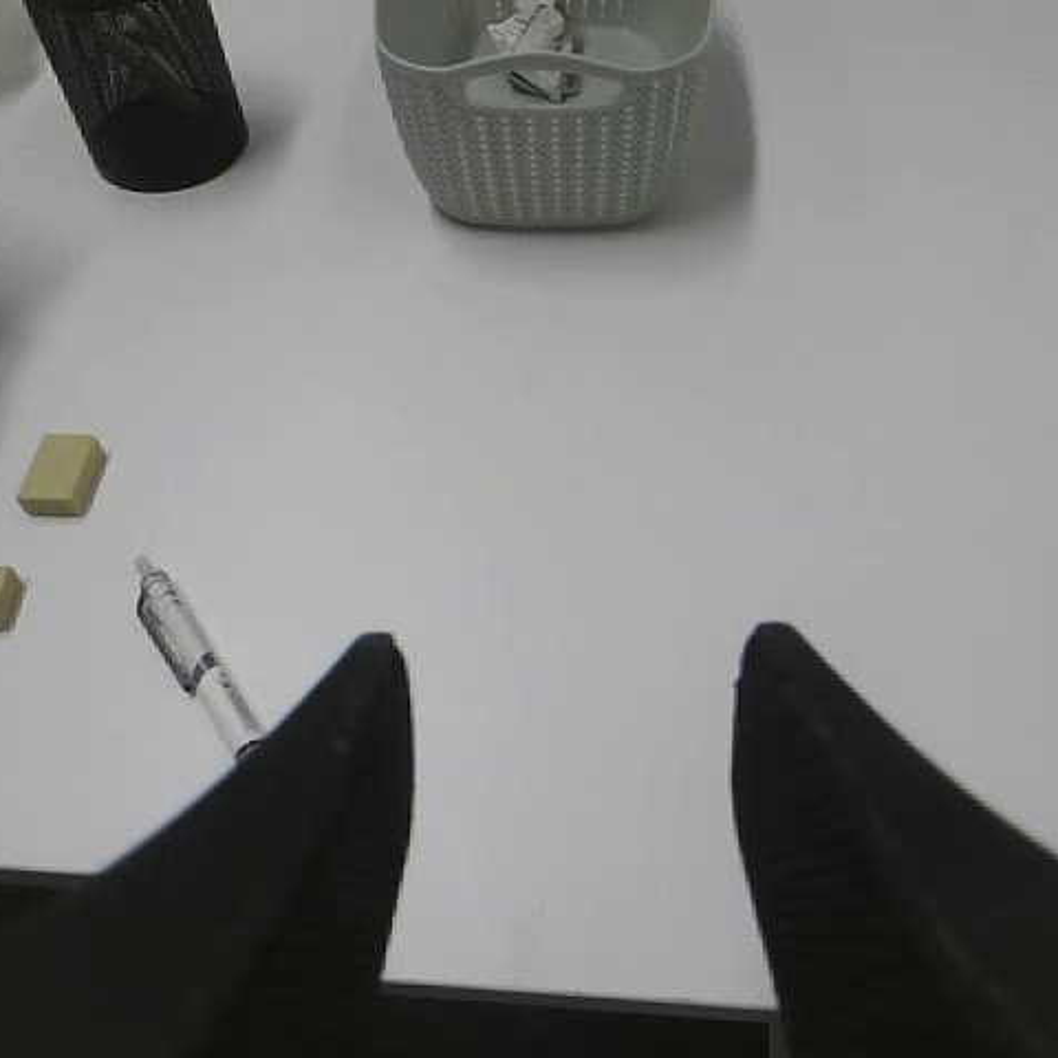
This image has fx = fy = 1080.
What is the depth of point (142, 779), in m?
0.355
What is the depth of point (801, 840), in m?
0.095
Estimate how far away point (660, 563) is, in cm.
40.2
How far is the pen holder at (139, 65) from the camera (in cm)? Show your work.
Real span ≈ 7.4 cm
Edge pixels: (71, 105), (224, 54)
Span in pixels = √((224 − 71)² + (105 − 54)²) = 161 px
Depth = focal length × real span ÷ span in pixels = 1080 × 7.4 ÷ 161 = 49.6 cm
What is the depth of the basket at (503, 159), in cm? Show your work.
Real span ≈ 13.1 cm
Edge pixels: (395, 114), (693, 114)
Span in pixels = 693 − 395 = 298 px
Depth = focal length × real span ÷ span in pixels = 1080 × 13.1 ÷ 298 = 47.5 cm
